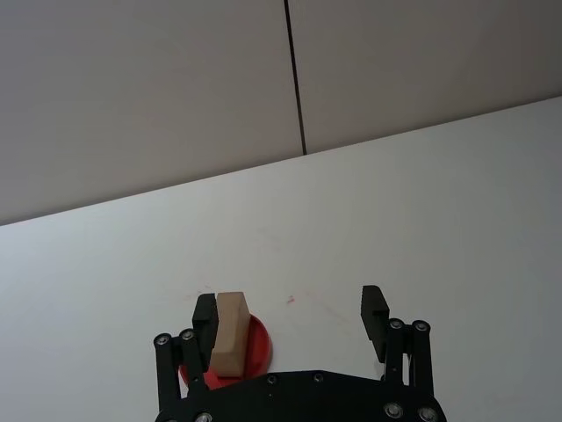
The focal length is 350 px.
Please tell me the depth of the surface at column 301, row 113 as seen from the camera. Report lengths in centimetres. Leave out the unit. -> 42.5
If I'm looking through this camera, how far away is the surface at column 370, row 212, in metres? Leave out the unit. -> 0.349
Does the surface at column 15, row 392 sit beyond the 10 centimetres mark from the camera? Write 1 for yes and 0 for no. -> 1
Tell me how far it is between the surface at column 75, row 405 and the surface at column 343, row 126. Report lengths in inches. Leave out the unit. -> 15.4
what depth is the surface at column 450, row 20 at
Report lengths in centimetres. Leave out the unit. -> 38.7
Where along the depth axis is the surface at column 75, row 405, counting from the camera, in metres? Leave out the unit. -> 0.236
